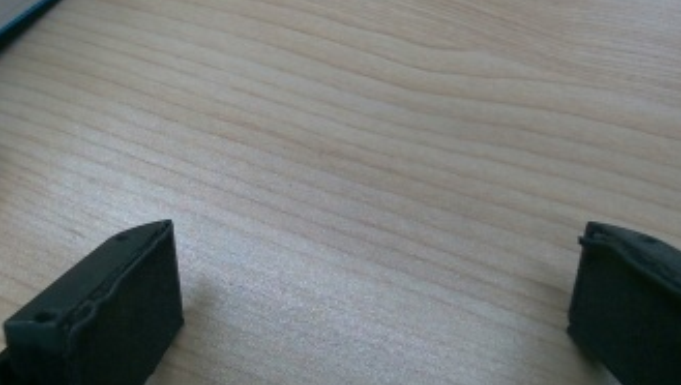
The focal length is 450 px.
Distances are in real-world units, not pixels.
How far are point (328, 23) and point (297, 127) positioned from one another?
42mm

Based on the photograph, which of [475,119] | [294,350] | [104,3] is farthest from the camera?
[104,3]

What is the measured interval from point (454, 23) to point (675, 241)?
87 mm

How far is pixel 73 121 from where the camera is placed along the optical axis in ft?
0.412

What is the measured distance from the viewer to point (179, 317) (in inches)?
3.69

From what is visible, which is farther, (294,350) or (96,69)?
(96,69)

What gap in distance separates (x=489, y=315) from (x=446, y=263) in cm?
1.5

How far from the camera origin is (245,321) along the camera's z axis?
97 millimetres

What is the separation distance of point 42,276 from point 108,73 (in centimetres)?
6.3

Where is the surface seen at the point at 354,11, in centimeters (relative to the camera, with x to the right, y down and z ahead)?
(0.5, -5.8, 14.8)

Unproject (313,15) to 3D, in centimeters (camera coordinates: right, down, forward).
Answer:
(-0.9, -5.7, 14.7)

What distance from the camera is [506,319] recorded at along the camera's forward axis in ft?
0.321

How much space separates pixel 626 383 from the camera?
72mm

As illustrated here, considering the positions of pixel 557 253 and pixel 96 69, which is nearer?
pixel 557 253

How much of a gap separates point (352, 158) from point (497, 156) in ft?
0.125

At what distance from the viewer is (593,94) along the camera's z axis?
13.0 centimetres

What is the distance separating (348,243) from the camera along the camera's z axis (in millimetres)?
107

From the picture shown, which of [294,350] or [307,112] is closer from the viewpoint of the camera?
[294,350]

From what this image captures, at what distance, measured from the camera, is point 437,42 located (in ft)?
0.460

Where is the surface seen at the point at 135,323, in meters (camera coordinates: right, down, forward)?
(-0.032, 0.020, 0.068)

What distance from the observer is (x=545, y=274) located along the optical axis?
0.338 feet

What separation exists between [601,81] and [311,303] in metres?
0.105

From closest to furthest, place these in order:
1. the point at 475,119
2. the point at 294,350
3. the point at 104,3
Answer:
the point at 294,350, the point at 475,119, the point at 104,3
